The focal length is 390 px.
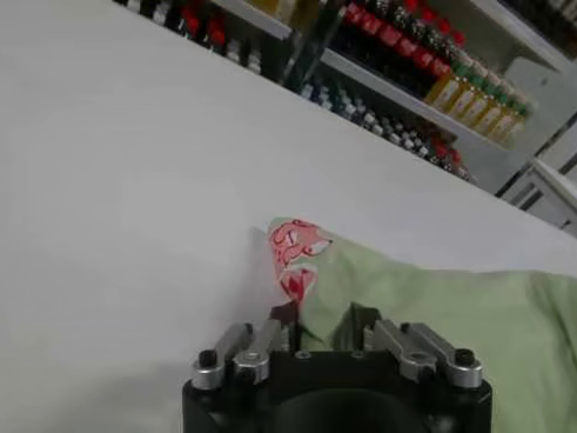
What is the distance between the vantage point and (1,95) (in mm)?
240

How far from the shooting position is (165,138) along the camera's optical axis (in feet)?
0.968

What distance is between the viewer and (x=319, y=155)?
41.6 centimetres

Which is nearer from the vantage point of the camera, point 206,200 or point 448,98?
point 206,200

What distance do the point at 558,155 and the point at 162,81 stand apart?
101.78 inches

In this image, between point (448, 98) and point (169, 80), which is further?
point (448, 98)

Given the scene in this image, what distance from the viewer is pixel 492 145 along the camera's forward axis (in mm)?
1441

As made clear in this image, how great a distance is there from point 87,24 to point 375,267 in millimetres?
332

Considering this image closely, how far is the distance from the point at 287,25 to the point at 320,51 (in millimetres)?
131

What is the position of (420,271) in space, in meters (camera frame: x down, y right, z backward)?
(0.047, 0.112, -0.326)

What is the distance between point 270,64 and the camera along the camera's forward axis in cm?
120.6

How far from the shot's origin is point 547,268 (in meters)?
0.545

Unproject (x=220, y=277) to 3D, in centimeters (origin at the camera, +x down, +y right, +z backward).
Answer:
(3.5, -4.0, -22.7)

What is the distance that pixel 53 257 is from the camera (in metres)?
0.184

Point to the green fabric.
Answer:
(453,330)

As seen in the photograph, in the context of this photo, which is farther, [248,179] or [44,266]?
[248,179]

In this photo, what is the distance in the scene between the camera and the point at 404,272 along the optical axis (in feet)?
1.034

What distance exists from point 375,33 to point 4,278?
122.6cm
